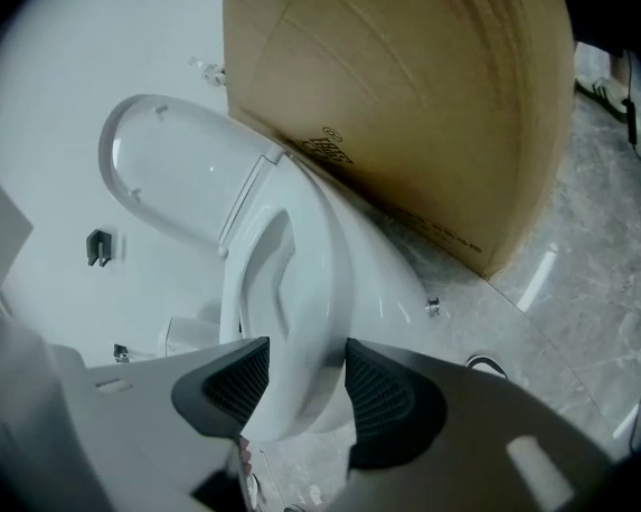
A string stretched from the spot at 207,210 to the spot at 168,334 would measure 72.0 cm.
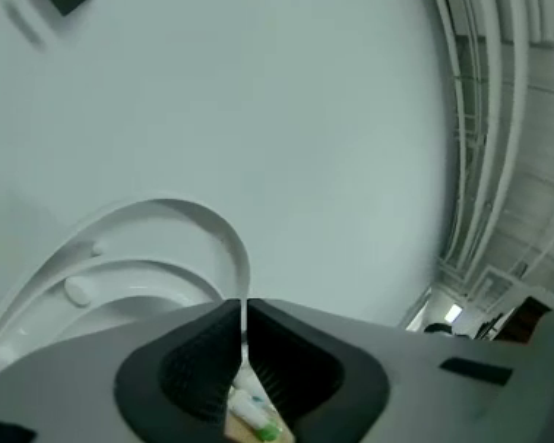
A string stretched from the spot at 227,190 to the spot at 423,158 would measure 118.3 cm.
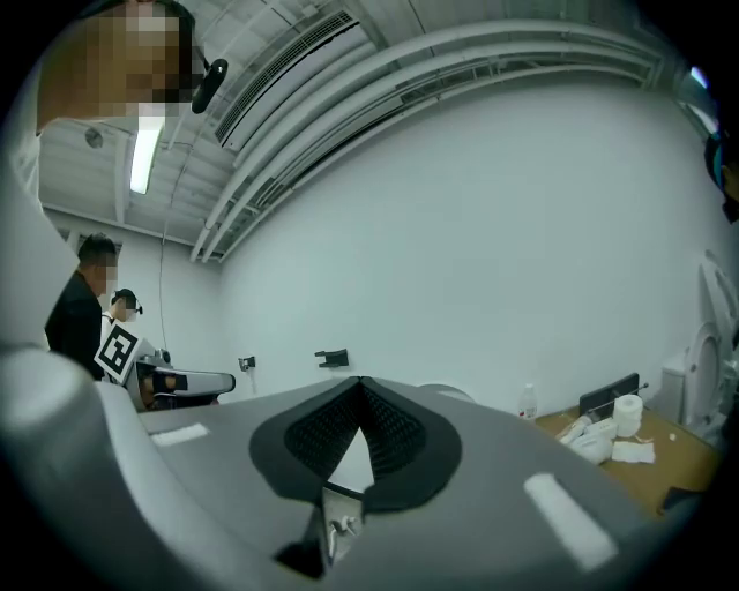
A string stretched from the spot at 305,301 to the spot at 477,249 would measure 104.0 cm.
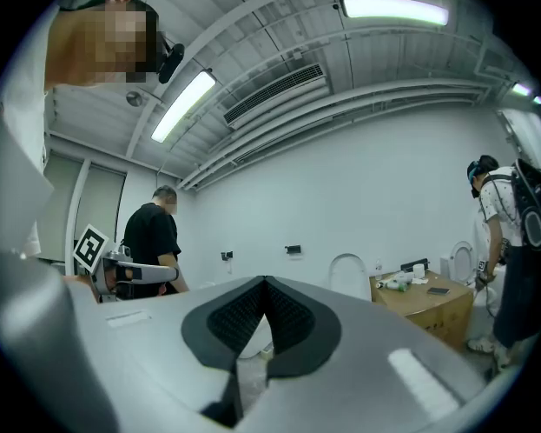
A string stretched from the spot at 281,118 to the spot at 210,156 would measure 144.9 cm.
